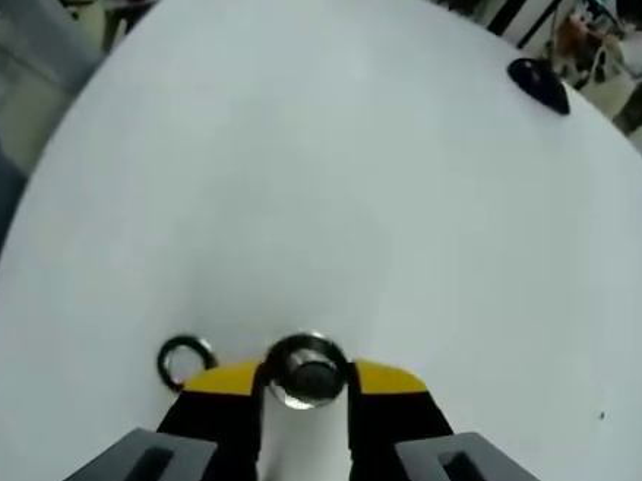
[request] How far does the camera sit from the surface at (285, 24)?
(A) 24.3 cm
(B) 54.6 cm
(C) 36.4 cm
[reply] A
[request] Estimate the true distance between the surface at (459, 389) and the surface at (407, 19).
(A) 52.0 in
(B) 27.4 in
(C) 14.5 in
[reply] C
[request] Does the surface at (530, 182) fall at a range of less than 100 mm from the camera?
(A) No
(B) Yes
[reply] A
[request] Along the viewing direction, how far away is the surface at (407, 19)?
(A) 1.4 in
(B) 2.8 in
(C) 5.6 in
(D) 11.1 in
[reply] D
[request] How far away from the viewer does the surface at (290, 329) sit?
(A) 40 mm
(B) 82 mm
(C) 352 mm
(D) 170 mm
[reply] D
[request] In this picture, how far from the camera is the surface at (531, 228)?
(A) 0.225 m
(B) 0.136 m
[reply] A
